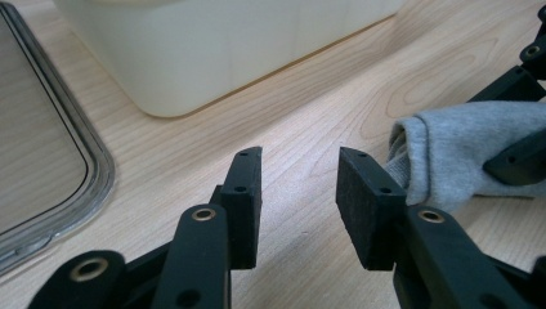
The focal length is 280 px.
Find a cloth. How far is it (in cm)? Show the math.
Position in the image: (446, 139)
Opposite edges: (465, 104), (465, 201)
Span in pixels = 201 - 104 = 97 px
True span: about 4.5 cm
Depth = focal length * true span / span in pixels = 280 * 4.5 / 97 = 13.0 cm
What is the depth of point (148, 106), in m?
0.167
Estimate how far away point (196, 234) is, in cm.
6.3
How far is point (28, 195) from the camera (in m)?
0.138
